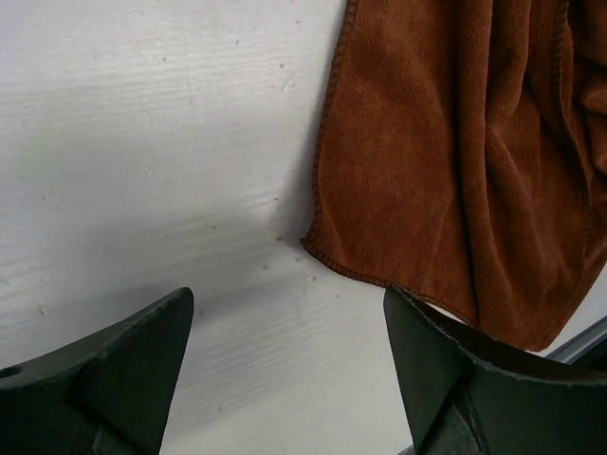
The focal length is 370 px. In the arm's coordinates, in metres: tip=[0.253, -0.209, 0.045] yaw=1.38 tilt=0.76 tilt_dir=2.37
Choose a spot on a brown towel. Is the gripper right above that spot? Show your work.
Brown towel: at (460, 166)
Spot straight below the gripper: (256, 265)
Offset right in the image ≈ 0.127 m
Offset up in the image ≈ 0.046 m
Image right, in the arm's axes = (cos(yaw), sin(yaw)) = (cos(1.38), sin(1.38)) = (0.190, 0.982)
Image up, in the arm's axes = (-sin(yaw), cos(yaw)) = (-0.982, 0.190)
Move = offset right * image right + offset up * image up = 0.127 * (0.190, 0.982) + 0.046 * (-0.982, 0.190) = (-0.021, 0.133) m
Goal = tip + move = (0.253, -0.209) + (-0.021, 0.133) = (0.232, -0.076) m
Distance to move = sqrt((-0.021)^2 + 0.133^2) = 0.135 m
Lined up (within 0.02 m)? 0.135 >= 0.02, so no
